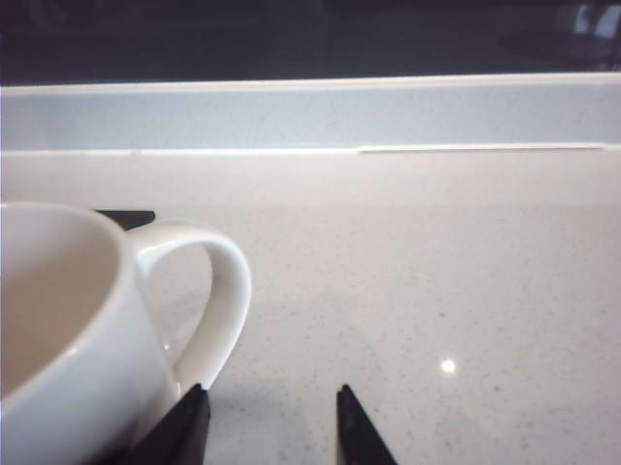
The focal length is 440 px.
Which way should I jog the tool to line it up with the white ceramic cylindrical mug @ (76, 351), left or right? Hmm, left.
